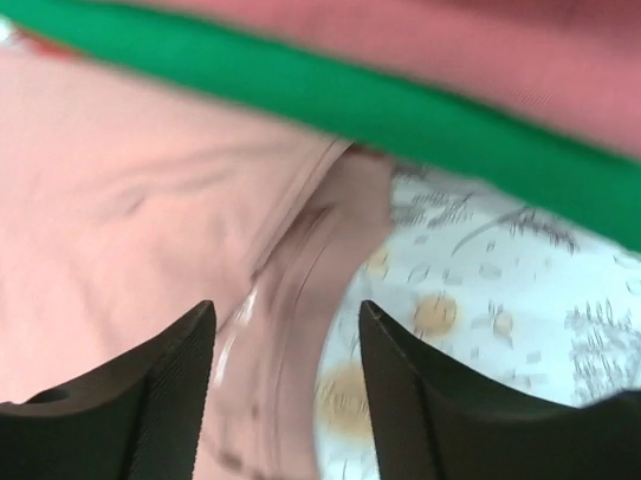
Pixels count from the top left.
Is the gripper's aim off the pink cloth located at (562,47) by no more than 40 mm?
no
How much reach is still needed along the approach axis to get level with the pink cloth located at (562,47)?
about 15 mm
